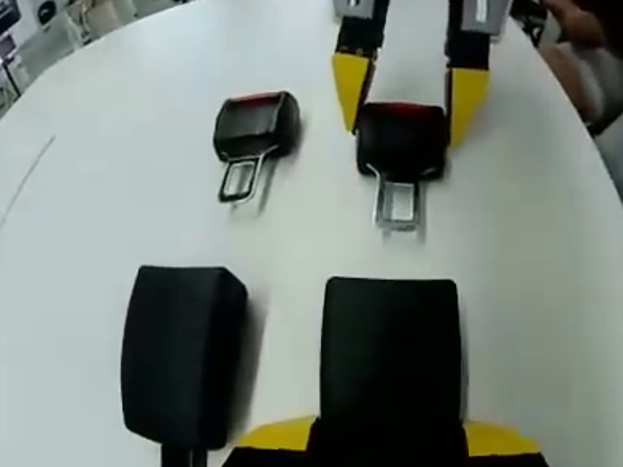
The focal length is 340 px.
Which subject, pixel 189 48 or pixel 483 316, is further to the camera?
pixel 189 48

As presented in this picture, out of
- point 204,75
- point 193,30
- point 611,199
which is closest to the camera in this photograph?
point 611,199

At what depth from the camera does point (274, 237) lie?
0.588 ft

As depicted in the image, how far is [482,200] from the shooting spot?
0.173 meters

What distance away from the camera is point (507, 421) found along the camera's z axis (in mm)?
109

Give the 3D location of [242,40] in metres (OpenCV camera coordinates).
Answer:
(-0.091, -0.223, 0.343)

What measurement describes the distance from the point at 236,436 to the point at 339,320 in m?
0.073

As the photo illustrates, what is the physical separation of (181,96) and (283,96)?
0.456 feet

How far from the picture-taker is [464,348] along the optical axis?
0.431ft

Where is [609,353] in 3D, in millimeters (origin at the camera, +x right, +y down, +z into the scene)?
(147, 60, 111)

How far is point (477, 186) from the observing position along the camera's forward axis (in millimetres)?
179

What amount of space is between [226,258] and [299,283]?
0.145 ft

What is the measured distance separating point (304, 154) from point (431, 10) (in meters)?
0.319

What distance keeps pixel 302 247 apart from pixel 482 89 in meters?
0.133

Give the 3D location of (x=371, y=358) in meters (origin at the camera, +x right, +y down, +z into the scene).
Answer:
(0.019, 0.042, 0.106)

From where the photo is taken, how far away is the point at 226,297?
134 millimetres

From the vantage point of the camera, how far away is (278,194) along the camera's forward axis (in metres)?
0.195

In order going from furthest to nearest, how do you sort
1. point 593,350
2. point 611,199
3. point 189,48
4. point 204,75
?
point 189,48 > point 204,75 > point 611,199 > point 593,350

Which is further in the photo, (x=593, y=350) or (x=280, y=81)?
(x=280, y=81)

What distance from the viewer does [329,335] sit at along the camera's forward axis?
116 millimetres

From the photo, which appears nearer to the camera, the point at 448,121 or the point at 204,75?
the point at 448,121

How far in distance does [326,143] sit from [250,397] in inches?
6.15

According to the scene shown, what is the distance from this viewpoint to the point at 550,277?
141 mm
